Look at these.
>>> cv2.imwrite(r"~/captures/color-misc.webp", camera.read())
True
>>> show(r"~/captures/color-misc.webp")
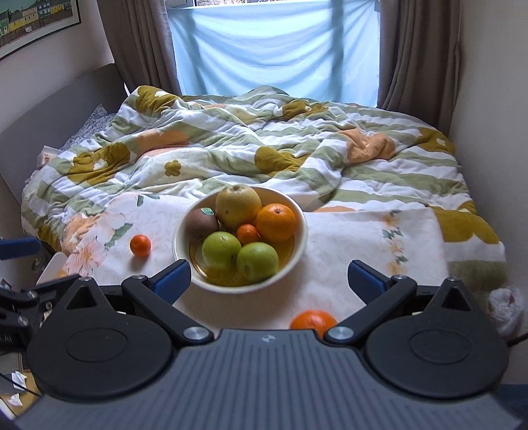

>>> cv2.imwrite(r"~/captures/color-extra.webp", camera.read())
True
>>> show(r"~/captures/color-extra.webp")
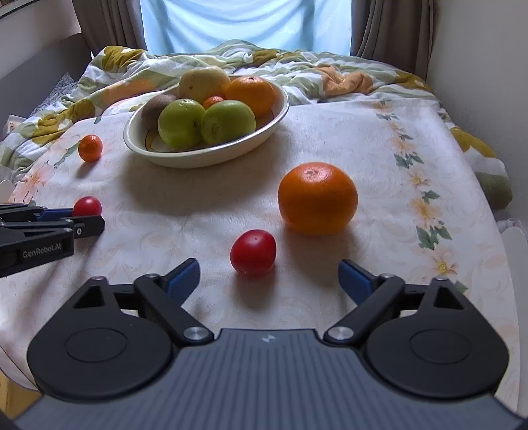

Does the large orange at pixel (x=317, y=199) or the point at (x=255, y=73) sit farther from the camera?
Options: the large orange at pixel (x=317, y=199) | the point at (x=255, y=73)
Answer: the point at (x=255, y=73)
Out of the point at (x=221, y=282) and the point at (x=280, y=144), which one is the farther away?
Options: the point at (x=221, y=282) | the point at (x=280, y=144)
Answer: the point at (x=280, y=144)
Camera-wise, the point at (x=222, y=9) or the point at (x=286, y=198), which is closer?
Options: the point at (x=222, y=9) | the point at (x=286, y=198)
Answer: the point at (x=286, y=198)
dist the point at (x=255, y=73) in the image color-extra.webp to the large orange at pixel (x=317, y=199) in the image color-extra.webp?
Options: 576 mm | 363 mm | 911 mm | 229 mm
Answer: 911 mm
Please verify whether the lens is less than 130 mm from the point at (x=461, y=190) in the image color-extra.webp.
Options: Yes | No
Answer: No
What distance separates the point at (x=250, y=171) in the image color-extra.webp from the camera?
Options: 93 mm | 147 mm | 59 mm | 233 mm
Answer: 233 mm
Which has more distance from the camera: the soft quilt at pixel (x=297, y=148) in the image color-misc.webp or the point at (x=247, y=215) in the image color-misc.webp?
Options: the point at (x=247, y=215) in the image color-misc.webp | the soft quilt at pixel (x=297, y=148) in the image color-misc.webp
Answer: the soft quilt at pixel (x=297, y=148) in the image color-misc.webp
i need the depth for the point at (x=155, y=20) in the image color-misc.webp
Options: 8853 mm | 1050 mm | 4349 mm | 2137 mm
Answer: 1050 mm
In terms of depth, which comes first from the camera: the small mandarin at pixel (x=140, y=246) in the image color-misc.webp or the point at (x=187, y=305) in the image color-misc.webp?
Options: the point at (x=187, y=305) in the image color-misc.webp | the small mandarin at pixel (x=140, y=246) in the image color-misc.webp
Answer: the point at (x=187, y=305) in the image color-misc.webp
